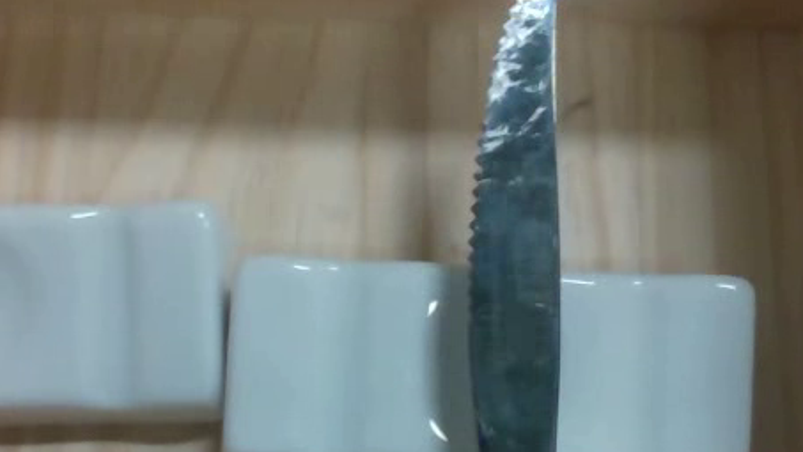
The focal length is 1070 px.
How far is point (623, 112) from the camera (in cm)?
24.5
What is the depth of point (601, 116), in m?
0.245
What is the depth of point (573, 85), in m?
0.248
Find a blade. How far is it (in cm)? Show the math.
Pixel: (516, 245)
Opposite edges: (470, 290), (559, 290)
Span in the image = 559 - 470 = 89 px
True span: about 1.5 cm
Depth = focal length * true span / span in the image = 1070 * 1.5 / 89 = 18.0 cm
